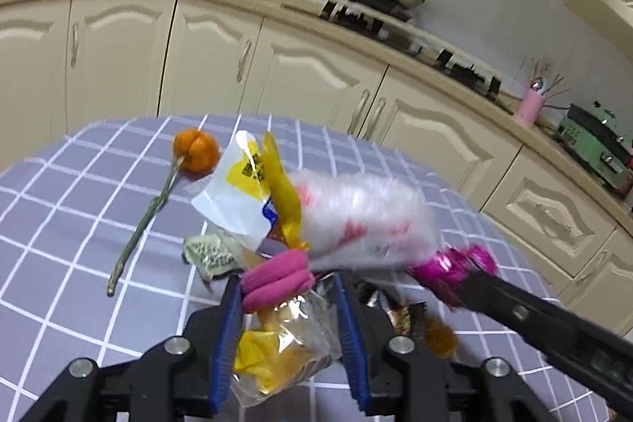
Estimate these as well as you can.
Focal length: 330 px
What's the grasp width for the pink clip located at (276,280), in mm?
Roughly 14mm.

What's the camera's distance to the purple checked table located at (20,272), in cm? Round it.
13cm, roughly.

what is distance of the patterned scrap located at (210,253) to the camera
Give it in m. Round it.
The patterned scrap located at (210,253) sits about 0.18m away.

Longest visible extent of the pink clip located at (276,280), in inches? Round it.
It measures roughly 1in.

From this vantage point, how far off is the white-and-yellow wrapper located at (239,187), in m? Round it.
About 0.11m.

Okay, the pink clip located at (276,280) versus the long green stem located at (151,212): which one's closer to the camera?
Closer: the pink clip

